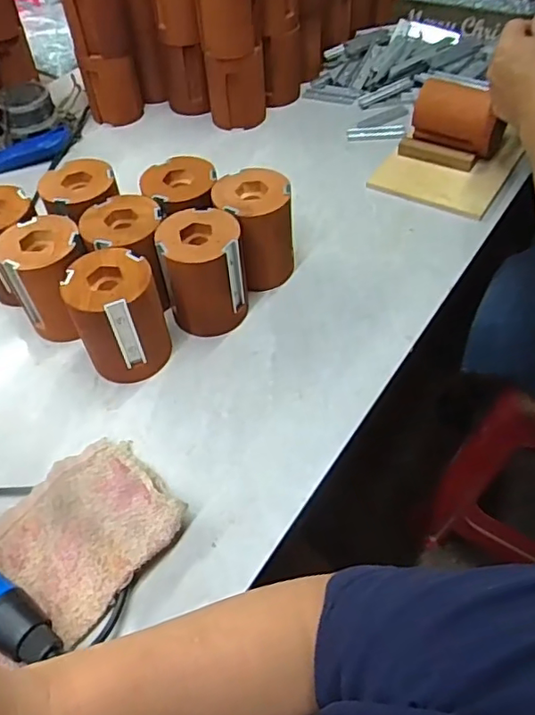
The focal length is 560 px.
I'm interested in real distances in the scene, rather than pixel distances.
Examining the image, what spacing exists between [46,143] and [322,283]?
17.76 inches

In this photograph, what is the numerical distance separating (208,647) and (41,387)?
13.54 inches

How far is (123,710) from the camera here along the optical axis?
0.247m

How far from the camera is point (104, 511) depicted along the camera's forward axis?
44.2 cm

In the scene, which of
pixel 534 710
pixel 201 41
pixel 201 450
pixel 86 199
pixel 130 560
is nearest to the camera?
pixel 534 710

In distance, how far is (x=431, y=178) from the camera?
69.2 cm

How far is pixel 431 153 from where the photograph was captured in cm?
71.3

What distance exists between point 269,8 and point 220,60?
94 mm

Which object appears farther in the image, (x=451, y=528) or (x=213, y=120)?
(x=451, y=528)

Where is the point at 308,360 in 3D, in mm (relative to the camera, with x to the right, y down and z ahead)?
(39, 3, 538)

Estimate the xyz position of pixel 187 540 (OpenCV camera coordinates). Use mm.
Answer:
(-62, 143, 437)

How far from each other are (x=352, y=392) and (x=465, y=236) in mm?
249

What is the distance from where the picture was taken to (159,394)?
0.527 m

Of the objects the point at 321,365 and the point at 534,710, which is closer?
the point at 534,710

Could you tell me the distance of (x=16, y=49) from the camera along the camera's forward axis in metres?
0.877

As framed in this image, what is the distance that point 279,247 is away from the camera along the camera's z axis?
57.3 centimetres

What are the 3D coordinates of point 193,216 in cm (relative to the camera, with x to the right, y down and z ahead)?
(-6.9, -13.2, 53.2)

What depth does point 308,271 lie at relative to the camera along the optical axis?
62.4 cm

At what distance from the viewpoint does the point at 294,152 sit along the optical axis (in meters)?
0.765

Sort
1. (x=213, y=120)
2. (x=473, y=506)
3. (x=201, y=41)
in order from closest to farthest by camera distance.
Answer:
(x=201, y=41), (x=213, y=120), (x=473, y=506)

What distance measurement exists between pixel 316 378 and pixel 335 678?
0.294 meters

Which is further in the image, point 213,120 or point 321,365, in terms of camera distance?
point 213,120

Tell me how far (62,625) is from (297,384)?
0.273 meters
